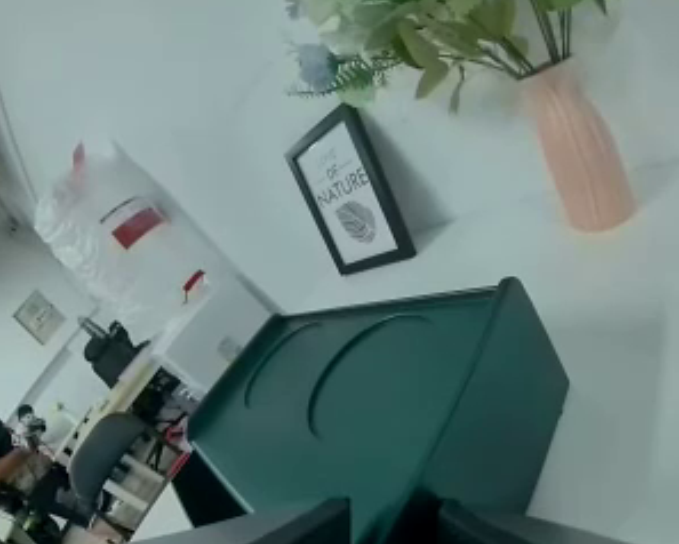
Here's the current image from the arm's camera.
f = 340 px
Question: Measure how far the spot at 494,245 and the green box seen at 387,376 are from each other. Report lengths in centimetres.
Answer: About 23.0 centimetres, straight-line.

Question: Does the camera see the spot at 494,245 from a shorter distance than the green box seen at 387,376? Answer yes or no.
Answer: No

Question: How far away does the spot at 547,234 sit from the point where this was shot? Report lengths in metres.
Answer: I'd estimate 0.278 metres.

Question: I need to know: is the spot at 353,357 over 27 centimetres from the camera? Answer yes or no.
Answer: No

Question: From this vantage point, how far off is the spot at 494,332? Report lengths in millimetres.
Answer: The depth is 119 millimetres.

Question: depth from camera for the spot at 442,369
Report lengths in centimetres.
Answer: Depth: 13.4 centimetres.

